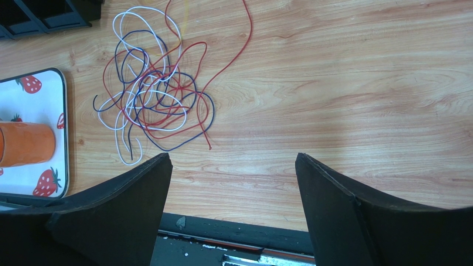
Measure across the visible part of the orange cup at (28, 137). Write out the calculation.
Physical size ≈ 8.0 cm
Edges: (28, 122), (28, 164)
Size in the image = 164 - 122 = 42 px
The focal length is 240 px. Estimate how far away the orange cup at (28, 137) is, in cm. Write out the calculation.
Distance from the camera = focal length * physical size / size in the image = 240 * 8.0 / 42 = 45.7 cm
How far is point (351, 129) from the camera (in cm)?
27.6
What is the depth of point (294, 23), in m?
0.302
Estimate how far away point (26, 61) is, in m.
0.540
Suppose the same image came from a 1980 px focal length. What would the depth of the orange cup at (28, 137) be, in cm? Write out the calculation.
Distance from the camera = focal length * physical size / size in the image = 1980 * 8.0 / 42 = 377.1 cm
